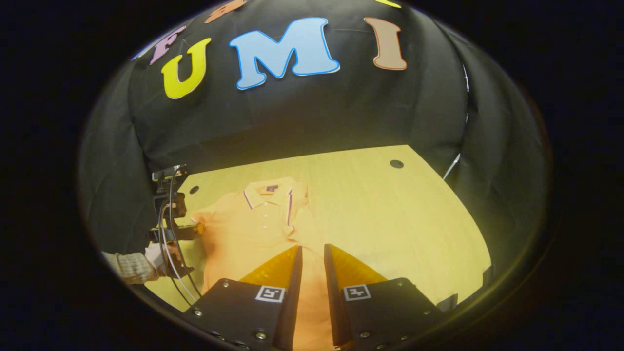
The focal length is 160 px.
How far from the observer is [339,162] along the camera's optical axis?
1.829ft

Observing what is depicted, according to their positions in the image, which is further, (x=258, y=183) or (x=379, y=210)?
(x=258, y=183)

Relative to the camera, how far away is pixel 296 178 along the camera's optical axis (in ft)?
1.675

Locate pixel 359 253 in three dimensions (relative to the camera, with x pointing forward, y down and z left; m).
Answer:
(0.266, 0.166, -0.092)

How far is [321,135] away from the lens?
1.837ft

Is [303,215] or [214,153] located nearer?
[303,215]

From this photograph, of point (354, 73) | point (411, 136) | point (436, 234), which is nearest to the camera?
point (436, 234)

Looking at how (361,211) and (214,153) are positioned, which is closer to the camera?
(361,211)

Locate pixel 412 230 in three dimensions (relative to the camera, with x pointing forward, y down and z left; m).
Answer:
(0.280, 0.128, -0.223)

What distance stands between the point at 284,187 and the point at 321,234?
0.210m

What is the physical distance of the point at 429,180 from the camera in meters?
0.395

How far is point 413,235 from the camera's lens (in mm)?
268

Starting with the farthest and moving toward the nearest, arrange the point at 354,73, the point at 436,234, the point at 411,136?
the point at 411,136
the point at 354,73
the point at 436,234

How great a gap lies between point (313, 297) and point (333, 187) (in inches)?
12.92

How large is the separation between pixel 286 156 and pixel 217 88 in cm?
42.0

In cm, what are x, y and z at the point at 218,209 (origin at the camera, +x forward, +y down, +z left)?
(41.4, 10.5, 29.2)

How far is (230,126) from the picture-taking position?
494 millimetres

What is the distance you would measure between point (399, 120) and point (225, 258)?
758 millimetres

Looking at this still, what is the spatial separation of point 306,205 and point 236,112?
43.3 centimetres

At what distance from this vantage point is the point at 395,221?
31.1 cm

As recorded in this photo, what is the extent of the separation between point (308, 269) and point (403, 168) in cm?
45.3

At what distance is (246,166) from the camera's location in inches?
24.47

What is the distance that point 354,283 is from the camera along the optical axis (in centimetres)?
7.7
